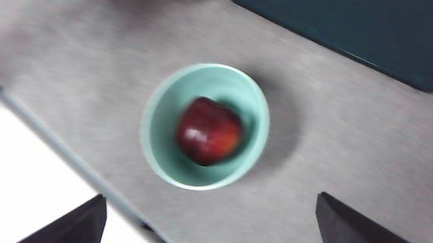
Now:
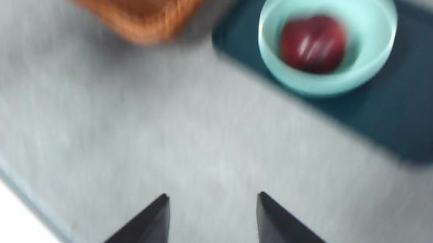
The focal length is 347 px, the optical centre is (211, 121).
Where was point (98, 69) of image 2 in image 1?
[120, 27]
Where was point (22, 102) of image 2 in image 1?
[55, 66]
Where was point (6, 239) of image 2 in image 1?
[46, 188]
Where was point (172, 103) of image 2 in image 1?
[191, 53]
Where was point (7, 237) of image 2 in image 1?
[46, 187]
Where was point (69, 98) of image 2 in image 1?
[95, 57]
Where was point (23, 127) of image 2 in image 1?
[56, 88]
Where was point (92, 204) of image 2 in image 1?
[120, 153]
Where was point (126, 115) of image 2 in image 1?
[148, 68]
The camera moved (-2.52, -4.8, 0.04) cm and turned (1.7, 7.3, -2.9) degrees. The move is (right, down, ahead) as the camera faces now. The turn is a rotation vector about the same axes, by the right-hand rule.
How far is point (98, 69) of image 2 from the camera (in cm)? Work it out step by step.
Match in image 1: (120, 27)
Lens distortion: small
Corrected for the turn = (120, 27) rotated by (-1.7, -7.3, 2.9) degrees = (77, 29)
Disparity in y = 29 - 69 = -40 px
Pixels from centre = 29 - 121 = -92 px
Depth = (focal length * move down - pixels from centre * move ahead) / disparity = (347 * (-4.8) - (-92) * 0.04) / (-40) = (-1665.6 - (-3.68)) / (-40) = -1661.92 / (-40) = 41.5 cm
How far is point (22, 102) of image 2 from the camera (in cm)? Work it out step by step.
Match in image 1: (55, 66)
Lens distortion: small
Corrected for the turn = (55, 66) rotated by (-1.7, -7.3, 2.9) degrees = (2, 64)
Disparity in y = 64 - 102 = -38 px
Pixels from centre = 64 - 121 = -57 px
Depth = (focal length * move down - pixels from centre * move ahead) / disparity = (347 * (-4.8) - (-57) * 0.04) / (-38) = (-1665.6 - (-2.28)) / (-38) = -1663.32 / (-38) = 43.8 cm
